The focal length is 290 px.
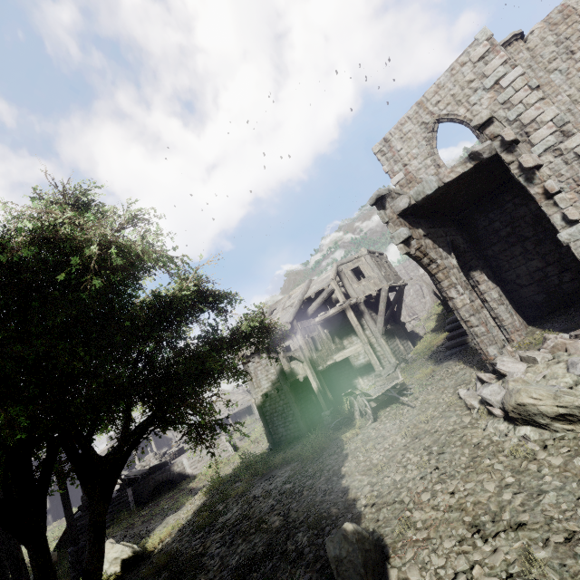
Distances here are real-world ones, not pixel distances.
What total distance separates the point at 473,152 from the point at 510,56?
6584 millimetres

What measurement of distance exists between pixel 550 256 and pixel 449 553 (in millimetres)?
11400

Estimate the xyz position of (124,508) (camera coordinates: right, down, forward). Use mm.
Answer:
(-12244, 16202, 21469)

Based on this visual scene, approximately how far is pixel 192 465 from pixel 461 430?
80.3ft

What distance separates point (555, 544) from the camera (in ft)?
11.9

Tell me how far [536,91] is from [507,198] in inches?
147

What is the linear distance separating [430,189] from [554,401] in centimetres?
610

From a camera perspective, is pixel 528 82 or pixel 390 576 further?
pixel 528 82

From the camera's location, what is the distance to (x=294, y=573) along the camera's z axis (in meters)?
5.78

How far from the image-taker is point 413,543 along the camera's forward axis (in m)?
4.84

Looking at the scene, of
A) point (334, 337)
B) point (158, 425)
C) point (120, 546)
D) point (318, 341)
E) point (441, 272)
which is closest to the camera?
point (158, 425)

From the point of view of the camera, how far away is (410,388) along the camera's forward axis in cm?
1258

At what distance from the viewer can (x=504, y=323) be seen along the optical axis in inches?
424

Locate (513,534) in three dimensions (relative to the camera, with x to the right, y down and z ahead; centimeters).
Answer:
(311, 340, 403)

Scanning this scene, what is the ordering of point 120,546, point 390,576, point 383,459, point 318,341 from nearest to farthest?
point 390,576
point 383,459
point 120,546
point 318,341

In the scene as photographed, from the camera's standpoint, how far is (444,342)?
18375 mm

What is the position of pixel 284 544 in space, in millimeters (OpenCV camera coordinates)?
(-140, 6043, 6895)

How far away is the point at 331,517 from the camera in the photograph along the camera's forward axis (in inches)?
272

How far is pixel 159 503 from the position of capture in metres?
20.8

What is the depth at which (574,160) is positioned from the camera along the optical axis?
10219mm

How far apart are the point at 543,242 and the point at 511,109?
17.4ft

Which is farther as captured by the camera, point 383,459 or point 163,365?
point 383,459

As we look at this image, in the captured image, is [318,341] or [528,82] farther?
[318,341]
